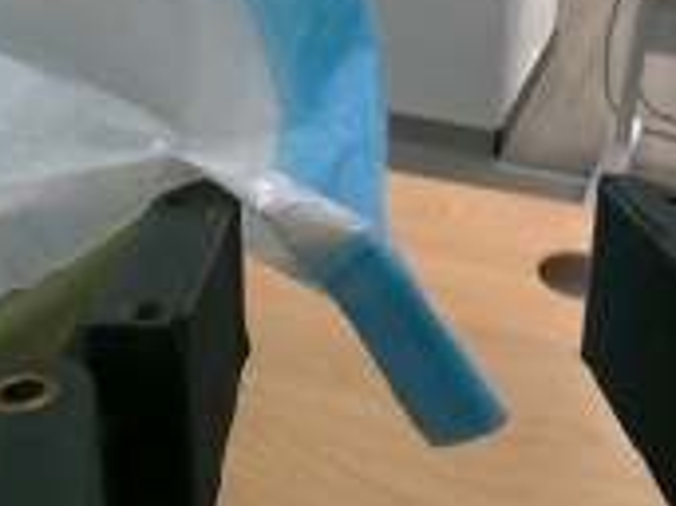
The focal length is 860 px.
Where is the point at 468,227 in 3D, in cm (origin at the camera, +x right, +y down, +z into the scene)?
(8.4, -1.7, 55.5)

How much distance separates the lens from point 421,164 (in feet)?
6.425

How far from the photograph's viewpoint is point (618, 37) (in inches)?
104.91

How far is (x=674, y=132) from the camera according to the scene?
2107 millimetres

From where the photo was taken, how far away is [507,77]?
1.989 metres

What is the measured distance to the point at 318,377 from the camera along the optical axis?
434mm

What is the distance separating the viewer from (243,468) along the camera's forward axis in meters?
0.385

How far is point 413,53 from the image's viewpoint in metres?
1.955

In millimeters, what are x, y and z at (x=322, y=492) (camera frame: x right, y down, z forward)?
(-7, 101, 374)

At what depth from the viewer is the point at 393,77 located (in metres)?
1.997

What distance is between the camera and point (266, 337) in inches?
18.09

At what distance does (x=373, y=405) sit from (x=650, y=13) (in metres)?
1.644

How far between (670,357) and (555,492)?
300 millimetres

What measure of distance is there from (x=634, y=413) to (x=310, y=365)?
34.2 cm

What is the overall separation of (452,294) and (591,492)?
15.1 cm

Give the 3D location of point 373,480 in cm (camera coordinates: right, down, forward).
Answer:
(1.5, 9.8, 37.9)
